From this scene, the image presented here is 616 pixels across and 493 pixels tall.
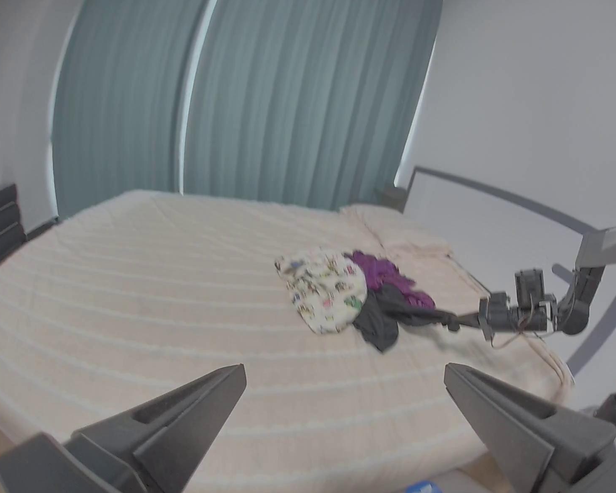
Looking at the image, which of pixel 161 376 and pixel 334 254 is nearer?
pixel 161 376

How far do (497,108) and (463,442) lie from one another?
136.9 cm

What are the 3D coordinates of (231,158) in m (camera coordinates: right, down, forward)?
(-0.604, -0.688, 1.639)

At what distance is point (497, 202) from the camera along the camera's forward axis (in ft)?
2.437

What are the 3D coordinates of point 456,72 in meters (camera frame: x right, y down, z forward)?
(0.943, -1.217, 1.038)

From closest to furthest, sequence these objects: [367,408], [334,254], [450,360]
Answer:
[367,408] < [450,360] < [334,254]

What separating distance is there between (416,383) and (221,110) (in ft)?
6.355

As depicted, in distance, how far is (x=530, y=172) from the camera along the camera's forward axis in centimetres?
58.4

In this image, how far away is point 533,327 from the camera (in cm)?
25.4

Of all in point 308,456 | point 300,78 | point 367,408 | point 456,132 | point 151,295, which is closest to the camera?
point 308,456

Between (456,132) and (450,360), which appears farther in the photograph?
(456,132)

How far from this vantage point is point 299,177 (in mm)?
1745

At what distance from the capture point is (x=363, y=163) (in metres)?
1.764

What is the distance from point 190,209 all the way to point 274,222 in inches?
18.82

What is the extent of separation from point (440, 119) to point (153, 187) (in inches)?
89.75

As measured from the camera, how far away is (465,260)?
2.955 feet

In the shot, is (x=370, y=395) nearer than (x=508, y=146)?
Yes

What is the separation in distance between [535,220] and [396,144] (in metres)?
1.384

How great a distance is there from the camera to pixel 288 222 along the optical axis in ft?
3.829

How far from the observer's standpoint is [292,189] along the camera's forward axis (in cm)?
178.3

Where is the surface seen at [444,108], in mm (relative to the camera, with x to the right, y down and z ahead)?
(899, -978, 1177)

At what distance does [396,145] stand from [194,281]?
1.819 meters

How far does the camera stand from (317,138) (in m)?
1.617
